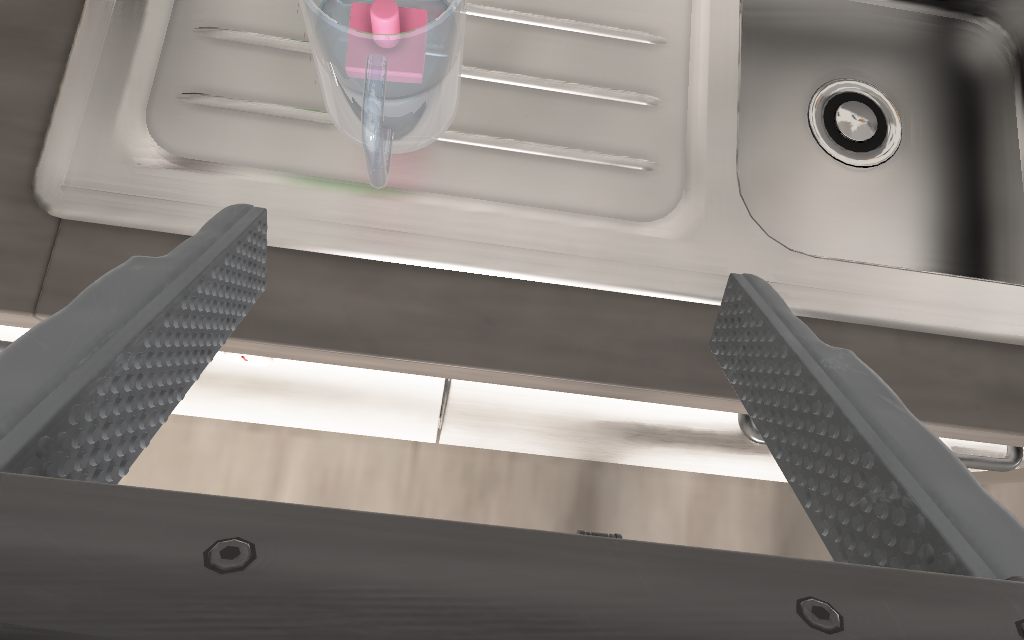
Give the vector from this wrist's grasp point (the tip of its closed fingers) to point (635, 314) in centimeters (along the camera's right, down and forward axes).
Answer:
(7.5, 0.8, 21.1)

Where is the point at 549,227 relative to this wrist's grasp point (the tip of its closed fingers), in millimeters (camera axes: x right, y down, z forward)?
(26, -42, 216)

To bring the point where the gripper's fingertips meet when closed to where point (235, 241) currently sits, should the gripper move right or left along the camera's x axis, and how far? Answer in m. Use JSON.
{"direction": "left", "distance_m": 0.062}

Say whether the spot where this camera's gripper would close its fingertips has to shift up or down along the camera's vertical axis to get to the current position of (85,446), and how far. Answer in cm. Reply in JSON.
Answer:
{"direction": "down", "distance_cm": 3.1}

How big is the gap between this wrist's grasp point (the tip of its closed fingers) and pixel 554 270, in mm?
211

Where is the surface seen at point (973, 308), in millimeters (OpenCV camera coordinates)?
(279, -7, 442)

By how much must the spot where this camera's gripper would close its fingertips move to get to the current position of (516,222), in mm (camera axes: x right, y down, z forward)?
(6, -45, 215)

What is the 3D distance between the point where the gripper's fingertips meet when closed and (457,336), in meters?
0.199

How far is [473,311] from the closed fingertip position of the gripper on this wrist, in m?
0.202

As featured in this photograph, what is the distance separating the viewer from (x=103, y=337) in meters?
0.122

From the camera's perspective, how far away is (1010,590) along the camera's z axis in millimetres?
82

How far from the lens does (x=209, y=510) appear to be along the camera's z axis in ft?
0.244

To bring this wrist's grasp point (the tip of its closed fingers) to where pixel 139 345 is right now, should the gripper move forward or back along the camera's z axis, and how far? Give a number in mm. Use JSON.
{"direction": "back", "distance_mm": 80}

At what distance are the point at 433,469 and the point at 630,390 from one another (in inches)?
35.80

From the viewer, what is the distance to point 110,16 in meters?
0.426

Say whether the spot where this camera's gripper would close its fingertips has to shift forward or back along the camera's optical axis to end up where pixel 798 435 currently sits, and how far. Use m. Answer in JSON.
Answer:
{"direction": "back", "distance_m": 0.052}

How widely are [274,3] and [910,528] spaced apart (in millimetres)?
453

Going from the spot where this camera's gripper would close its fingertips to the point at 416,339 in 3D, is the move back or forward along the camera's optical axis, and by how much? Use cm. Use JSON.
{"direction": "forward", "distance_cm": 19.3}

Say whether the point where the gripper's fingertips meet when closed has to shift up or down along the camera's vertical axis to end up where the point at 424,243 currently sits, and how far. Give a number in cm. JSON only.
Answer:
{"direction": "up", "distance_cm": 3.2}

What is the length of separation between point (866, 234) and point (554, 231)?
36.2 centimetres
